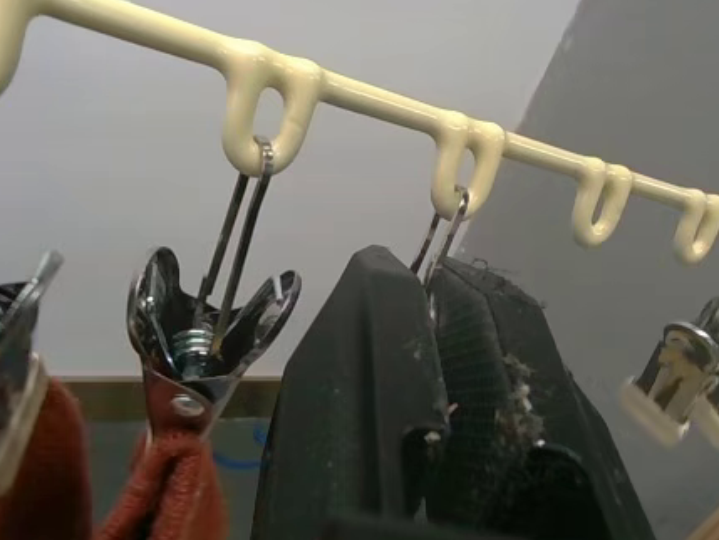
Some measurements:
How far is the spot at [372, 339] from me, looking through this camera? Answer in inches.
2.8 in
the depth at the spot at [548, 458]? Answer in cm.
6.3 cm
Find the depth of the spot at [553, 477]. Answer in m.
0.064 m
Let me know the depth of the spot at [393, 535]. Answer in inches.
2.0 in
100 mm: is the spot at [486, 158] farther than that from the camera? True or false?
True
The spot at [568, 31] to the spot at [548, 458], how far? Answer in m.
1.012 m
